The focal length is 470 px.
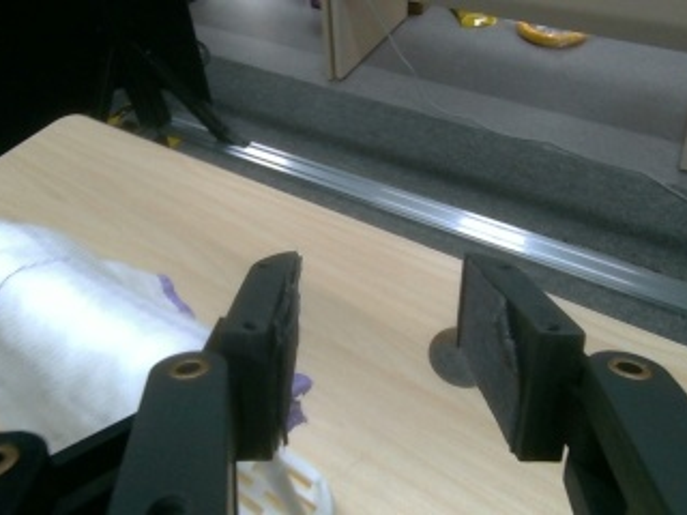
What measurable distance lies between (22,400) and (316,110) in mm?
1534

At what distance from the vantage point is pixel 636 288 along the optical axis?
1092 millimetres

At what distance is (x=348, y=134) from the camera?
5.008 ft

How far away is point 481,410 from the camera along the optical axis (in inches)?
12.68

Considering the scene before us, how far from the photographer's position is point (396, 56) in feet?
5.947

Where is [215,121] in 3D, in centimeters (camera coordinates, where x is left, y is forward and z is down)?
(40.6, 147.4, -43.3)

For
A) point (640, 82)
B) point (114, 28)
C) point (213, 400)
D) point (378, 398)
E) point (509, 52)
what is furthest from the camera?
point (509, 52)

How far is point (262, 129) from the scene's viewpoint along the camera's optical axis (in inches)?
61.93

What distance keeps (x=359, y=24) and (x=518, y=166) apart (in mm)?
805

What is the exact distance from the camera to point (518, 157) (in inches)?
55.80

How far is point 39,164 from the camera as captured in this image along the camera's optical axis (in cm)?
51.4

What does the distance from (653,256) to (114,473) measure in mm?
1366

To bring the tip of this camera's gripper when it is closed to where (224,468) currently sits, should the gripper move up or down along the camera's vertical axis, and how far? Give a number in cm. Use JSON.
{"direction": "down", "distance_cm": 1.6}

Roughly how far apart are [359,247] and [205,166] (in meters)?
0.202

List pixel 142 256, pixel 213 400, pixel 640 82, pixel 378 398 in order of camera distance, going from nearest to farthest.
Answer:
pixel 213 400 → pixel 378 398 → pixel 142 256 → pixel 640 82

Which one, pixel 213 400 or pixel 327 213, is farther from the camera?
pixel 327 213

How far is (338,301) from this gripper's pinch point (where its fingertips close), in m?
0.272

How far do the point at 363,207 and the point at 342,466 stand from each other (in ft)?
3.455

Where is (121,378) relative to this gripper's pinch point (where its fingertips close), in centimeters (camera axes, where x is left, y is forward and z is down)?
(7.1, 2.0, 2.8)

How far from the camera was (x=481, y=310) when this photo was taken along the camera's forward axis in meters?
0.093

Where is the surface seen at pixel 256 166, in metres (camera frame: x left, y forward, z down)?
(0.268, 1.436, -0.282)

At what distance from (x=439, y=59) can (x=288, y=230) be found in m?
1.590

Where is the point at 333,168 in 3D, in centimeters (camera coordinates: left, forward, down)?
(2.9, 139.2, -26.6)

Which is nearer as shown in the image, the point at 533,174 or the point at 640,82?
the point at 533,174

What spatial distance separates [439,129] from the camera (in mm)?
1517

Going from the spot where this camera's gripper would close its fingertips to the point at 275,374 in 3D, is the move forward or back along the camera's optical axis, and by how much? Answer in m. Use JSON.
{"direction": "back", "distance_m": 0.038}

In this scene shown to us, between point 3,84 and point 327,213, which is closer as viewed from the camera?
point 327,213
